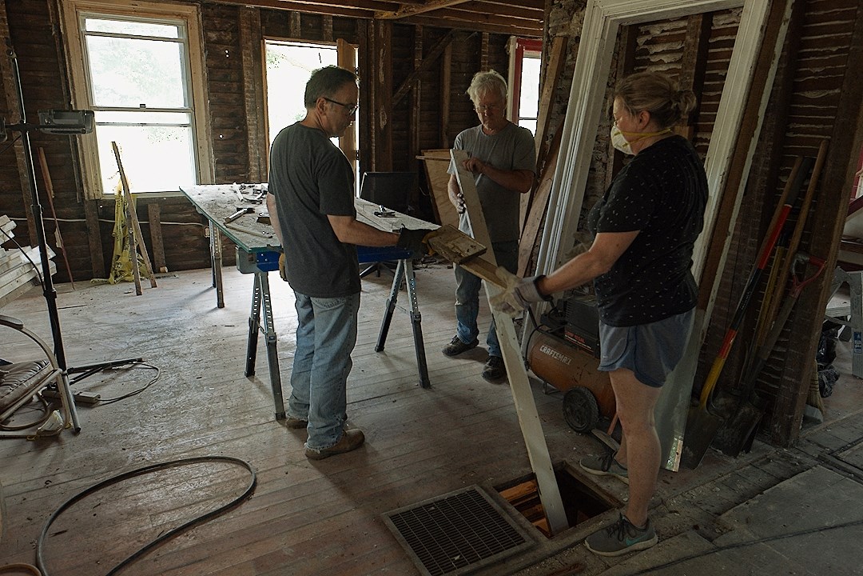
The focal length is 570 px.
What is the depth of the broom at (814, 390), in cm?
296.5
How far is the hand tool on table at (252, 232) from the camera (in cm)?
291.8
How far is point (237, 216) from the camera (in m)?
3.39
